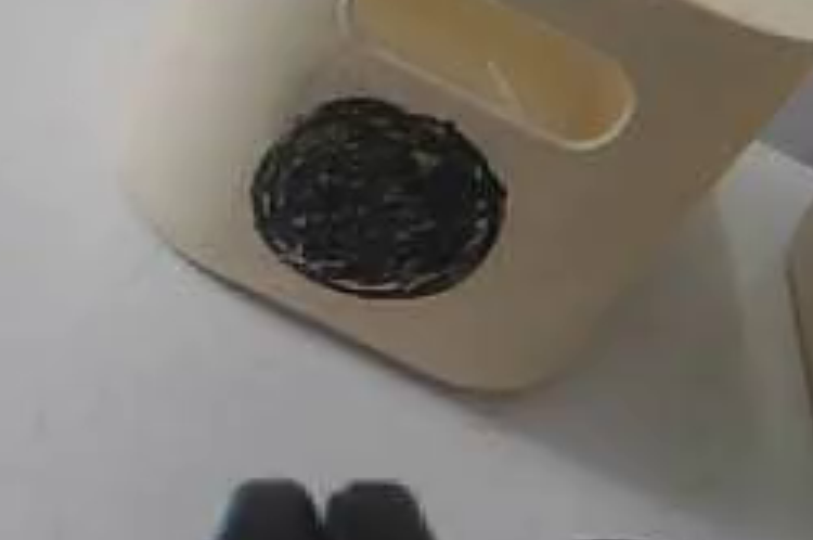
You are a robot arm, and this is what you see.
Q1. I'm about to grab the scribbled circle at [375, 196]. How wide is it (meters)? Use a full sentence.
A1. The true width of the scribbled circle at [375, 196] is 0.068 meters.

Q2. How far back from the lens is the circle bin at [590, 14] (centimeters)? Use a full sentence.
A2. Relative to the camera, the circle bin at [590, 14] sits at a depth of 39.5 centimeters.

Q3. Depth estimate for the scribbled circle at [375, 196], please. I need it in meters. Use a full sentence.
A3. The scribbled circle at [375, 196] lies at roughly 0.436 meters from the camera.

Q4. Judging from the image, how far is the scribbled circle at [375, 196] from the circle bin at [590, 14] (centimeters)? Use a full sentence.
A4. The direct distance between the scribbled circle at [375, 196] and the circle bin at [590, 14] works out to 8.0 centimeters.

